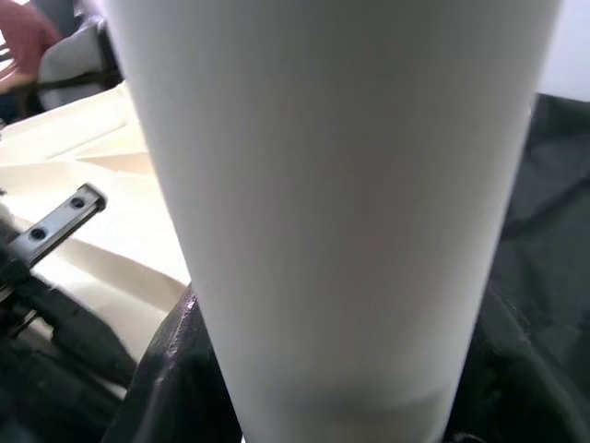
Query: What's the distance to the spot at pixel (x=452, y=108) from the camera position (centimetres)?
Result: 4.0 cm
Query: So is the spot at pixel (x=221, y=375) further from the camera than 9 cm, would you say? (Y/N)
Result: N
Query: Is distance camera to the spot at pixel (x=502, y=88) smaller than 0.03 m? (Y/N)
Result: N
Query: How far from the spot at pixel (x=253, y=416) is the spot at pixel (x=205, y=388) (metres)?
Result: 0.009 m
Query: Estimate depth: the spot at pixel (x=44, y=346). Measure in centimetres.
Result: 14.8 cm
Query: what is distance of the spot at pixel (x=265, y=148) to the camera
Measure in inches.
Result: 1.6 in
